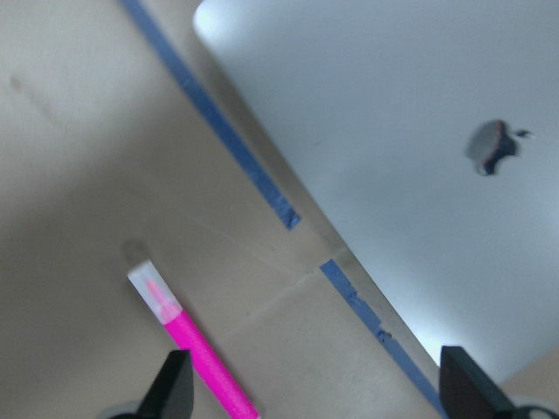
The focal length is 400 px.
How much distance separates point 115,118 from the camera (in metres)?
0.26

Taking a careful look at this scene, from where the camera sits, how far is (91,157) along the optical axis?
0.852 feet

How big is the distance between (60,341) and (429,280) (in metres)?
0.26

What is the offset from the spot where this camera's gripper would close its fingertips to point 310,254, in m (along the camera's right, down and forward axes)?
(0.008, -0.027, 0.129)

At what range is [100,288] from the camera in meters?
0.28

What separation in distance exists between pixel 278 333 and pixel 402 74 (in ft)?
0.65

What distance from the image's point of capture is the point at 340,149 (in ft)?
0.86

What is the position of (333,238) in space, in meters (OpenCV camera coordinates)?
(0.036, 0.020, 0.287)

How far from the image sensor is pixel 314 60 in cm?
25.1

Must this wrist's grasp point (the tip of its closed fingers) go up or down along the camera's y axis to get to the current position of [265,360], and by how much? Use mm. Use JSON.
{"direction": "down", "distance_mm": 55}

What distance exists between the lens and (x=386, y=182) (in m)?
0.27

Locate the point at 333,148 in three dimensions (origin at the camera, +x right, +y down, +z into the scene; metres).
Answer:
(0.033, -0.041, 0.263)

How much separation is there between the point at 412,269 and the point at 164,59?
0.710 feet

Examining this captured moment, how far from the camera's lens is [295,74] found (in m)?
0.25

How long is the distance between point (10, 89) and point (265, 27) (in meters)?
0.16

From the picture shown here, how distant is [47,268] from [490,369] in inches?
13.19

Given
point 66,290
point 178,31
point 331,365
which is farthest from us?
point 331,365

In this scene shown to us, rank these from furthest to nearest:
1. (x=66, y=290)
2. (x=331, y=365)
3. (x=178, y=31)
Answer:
(x=331, y=365) → (x=66, y=290) → (x=178, y=31)

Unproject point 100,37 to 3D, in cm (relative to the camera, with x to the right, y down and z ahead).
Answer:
(-11.1, -10.6, 24.6)

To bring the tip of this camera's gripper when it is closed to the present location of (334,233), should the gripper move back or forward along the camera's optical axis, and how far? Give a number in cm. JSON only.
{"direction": "forward", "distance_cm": 12.5}

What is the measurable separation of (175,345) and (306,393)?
107 mm

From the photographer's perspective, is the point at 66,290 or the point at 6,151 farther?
the point at 66,290

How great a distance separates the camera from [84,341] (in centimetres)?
28.4

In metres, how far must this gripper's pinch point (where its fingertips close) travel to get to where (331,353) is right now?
0.16

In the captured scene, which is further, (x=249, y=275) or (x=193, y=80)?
(x=249, y=275)

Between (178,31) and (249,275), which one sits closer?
(178,31)

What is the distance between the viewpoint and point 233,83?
9.89 inches
